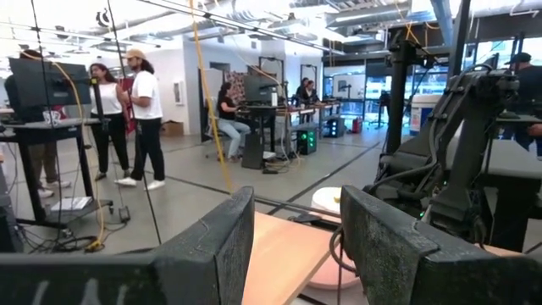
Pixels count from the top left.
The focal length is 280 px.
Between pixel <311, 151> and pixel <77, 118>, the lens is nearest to pixel <77, 118>.
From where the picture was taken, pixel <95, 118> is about 9 feet away.
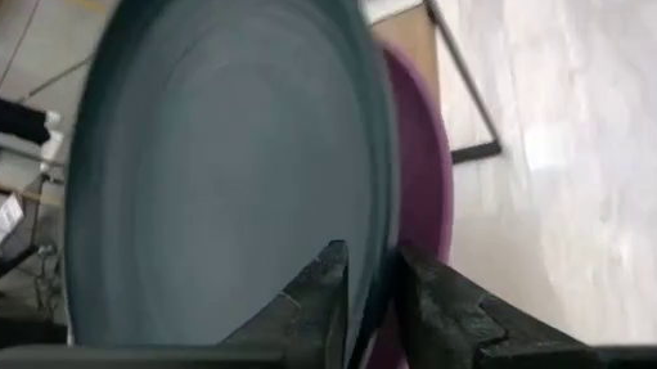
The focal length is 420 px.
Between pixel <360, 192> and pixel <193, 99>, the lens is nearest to pixel <360, 192>.
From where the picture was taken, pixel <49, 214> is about 8 feet away.
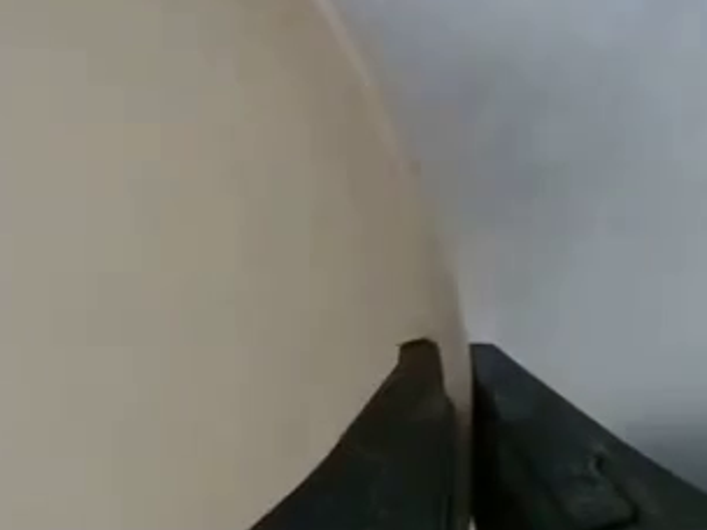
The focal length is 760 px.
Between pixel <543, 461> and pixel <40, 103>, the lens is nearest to pixel <543, 461>.
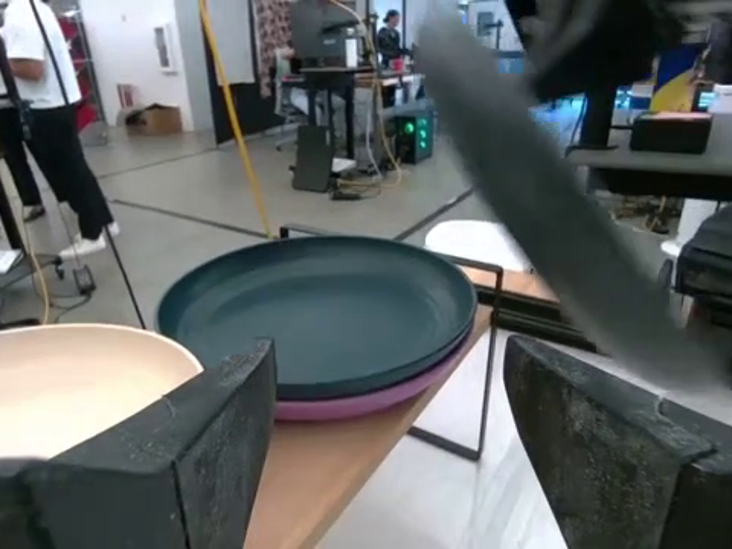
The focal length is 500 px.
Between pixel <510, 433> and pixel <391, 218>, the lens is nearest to pixel <510, 433>.
